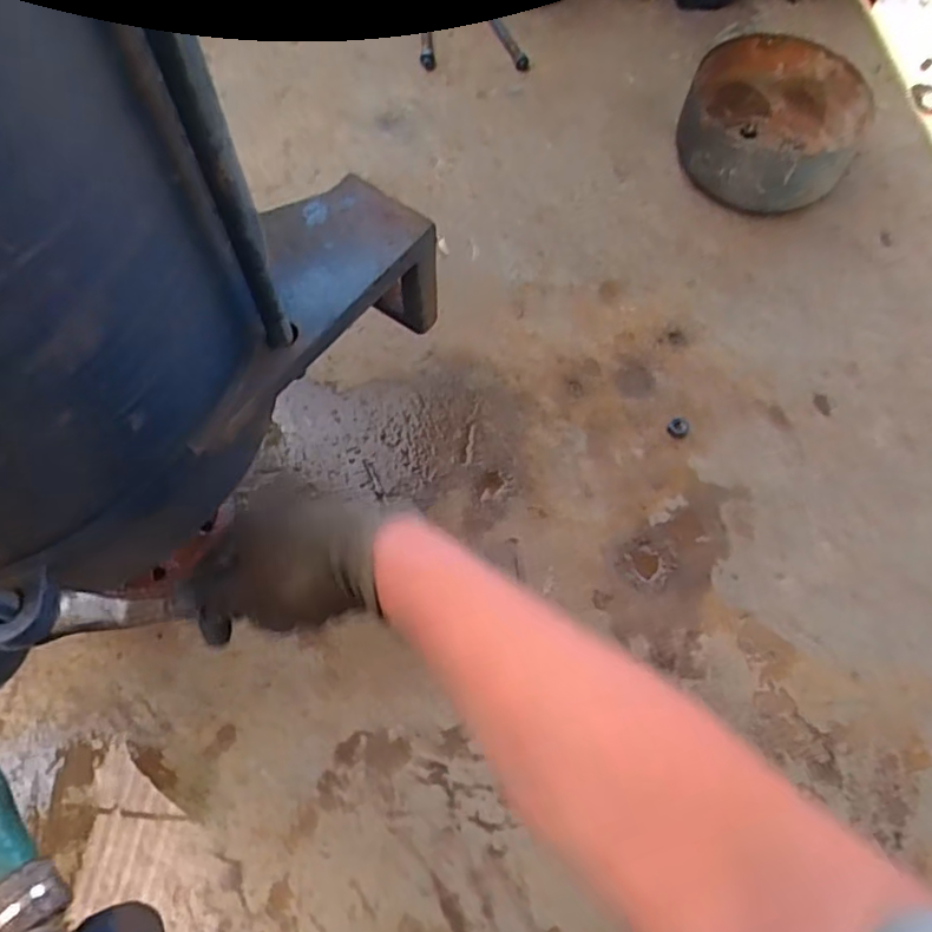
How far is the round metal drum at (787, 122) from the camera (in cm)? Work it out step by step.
Opposite edges: (677, 121), (871, 120)
Physical span ~ 29.2 cm
Apparent span = sqrt((871 - 677)**2 + (121 - 120)**2) = 194 px
Focal length ~ 700 px
Depth = focal length * physical span / apparent span = 700 * 29.2 / 194 = 105.4 cm
